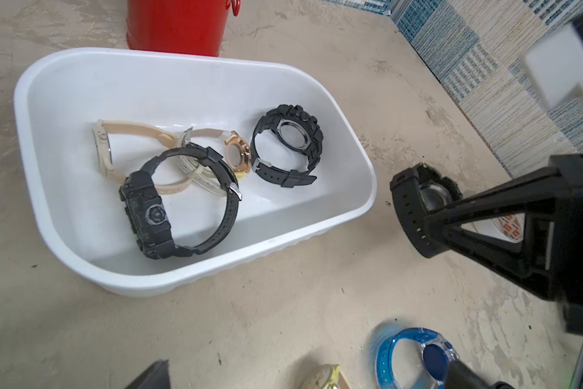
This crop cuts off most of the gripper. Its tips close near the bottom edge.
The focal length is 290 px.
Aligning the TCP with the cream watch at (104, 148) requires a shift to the left.
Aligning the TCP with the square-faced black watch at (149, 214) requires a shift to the left.
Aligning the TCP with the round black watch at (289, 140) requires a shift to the left.
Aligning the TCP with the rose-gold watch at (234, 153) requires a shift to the left.
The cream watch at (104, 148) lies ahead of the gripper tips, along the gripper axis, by 140 mm.
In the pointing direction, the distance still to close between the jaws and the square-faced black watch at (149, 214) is 91 mm.
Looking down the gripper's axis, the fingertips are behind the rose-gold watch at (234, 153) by 211 mm.
